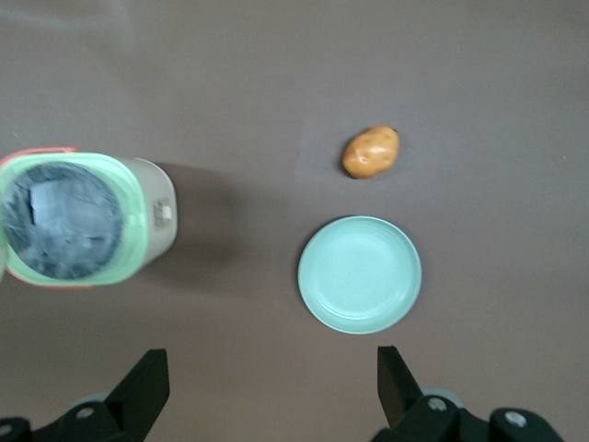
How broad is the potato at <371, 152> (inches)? 3.6 in.
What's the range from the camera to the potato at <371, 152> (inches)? 20.5 in.
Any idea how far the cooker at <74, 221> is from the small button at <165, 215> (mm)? 120 mm.
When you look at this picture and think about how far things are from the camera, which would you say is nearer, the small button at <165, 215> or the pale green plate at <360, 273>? The small button.
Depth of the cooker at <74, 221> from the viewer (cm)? 40.7 cm.
